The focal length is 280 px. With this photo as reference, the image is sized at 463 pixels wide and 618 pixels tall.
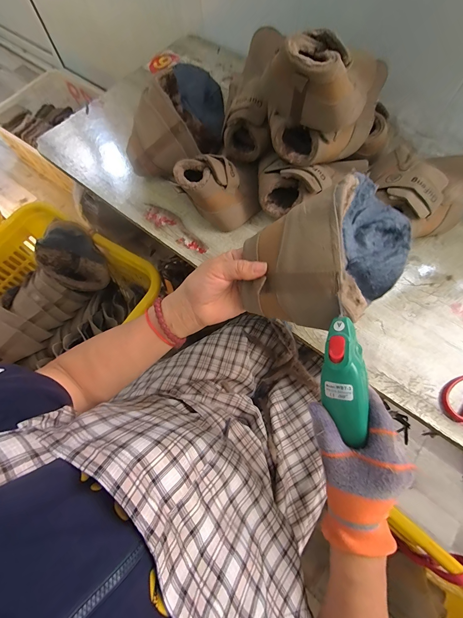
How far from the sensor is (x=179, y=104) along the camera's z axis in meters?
0.619

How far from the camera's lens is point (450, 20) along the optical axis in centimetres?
54.7

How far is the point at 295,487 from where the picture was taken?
1.442ft

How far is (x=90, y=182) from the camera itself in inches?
25.36

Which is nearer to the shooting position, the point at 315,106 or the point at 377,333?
the point at 315,106

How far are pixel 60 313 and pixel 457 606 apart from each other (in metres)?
1.291

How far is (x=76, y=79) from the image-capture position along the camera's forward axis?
1520mm

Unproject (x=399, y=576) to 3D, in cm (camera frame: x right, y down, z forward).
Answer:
(34.2, 54.6, 57.1)

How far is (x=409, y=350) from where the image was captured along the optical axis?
48.7 cm

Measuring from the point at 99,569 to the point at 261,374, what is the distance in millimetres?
425

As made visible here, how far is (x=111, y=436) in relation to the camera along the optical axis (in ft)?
0.797

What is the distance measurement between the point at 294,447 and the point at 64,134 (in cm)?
88.4

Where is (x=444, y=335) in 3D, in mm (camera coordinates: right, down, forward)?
(380, 47, 498)

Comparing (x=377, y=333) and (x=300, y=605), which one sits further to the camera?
(x=377, y=333)

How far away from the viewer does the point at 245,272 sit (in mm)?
304

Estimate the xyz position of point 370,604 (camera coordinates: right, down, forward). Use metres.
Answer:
(0.128, 0.271, 0.256)

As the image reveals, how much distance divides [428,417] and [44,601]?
20.14 inches

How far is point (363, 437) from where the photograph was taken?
0.886ft

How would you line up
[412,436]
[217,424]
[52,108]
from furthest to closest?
1. [52,108]
2. [412,436]
3. [217,424]

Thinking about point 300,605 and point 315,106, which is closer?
point 300,605

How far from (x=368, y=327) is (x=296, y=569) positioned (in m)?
0.365

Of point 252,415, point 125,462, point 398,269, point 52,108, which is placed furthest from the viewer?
point 52,108

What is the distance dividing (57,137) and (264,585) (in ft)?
3.085
